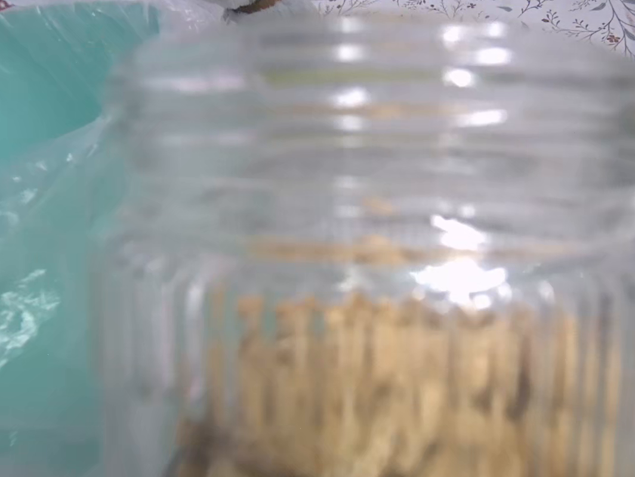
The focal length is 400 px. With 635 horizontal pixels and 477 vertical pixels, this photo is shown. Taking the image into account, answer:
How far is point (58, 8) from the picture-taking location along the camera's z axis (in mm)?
253

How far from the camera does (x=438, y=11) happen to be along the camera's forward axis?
1.964 feet

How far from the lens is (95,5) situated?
24.0cm

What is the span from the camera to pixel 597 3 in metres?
0.498

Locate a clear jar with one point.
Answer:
[383,149]

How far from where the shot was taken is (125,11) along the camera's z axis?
9.16 inches

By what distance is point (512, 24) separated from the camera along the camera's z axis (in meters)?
0.511

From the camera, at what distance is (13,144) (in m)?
0.298

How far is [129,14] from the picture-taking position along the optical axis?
232 millimetres
